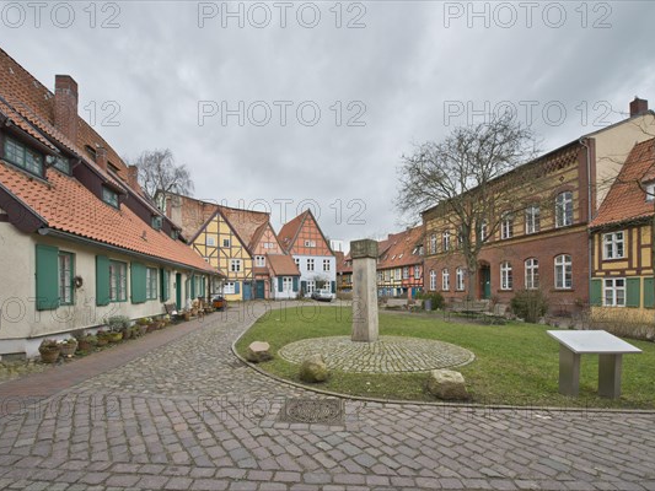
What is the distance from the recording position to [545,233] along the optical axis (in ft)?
72.6

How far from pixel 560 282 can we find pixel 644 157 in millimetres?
7719

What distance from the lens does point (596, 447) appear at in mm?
3666

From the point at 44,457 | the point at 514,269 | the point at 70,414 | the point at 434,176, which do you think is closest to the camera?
the point at 44,457

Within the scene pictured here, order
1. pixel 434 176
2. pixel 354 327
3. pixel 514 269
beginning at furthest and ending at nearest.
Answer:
1. pixel 514 269
2. pixel 434 176
3. pixel 354 327

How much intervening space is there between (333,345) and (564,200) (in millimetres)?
19279

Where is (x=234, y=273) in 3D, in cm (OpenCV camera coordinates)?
(-956, 283, 3538)

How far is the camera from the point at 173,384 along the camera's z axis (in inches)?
218

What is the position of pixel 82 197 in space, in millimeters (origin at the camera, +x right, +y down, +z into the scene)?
(-7910, -1565, 11069)

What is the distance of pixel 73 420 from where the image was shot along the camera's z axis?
13.2ft

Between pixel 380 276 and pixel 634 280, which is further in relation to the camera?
pixel 380 276

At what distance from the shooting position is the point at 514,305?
1717cm

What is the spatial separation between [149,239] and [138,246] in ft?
8.51

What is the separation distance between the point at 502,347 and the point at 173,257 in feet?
43.6

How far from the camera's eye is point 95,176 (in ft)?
39.9

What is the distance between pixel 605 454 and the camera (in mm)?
3519

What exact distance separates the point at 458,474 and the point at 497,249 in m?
24.9

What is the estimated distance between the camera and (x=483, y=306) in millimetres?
17055

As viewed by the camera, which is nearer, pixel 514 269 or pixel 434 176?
pixel 434 176

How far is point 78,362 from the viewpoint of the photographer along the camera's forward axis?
281 inches

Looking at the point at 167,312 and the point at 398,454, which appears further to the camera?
the point at 167,312

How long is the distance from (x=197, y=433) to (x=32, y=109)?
14.7 m

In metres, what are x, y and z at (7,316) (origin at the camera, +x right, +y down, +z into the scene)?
(-6.56, 1.45, 6.99)
